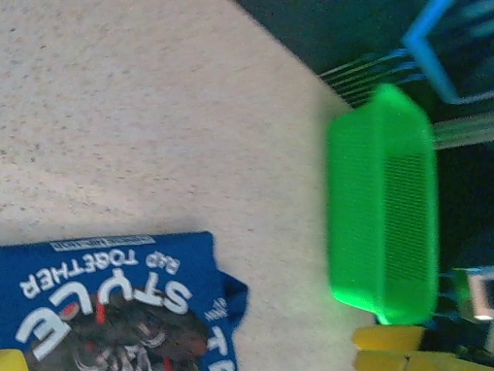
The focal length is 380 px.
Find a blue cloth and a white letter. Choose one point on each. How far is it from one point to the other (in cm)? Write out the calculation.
Blue cloth: at (14, 290), depth ≈ 26.4 cm
White letter: at (178, 293), depth ≈ 36.0 cm
Gap across the image ≈ 10.9 cm
Depth gap = 36.0 − 26.4 = 9.6 cm
Distance = √(gap across the image² + depth gap²) = √(10.9² + 9.6²) = 14.5 cm
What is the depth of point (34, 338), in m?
0.268
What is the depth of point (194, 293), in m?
0.373
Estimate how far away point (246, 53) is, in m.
0.491
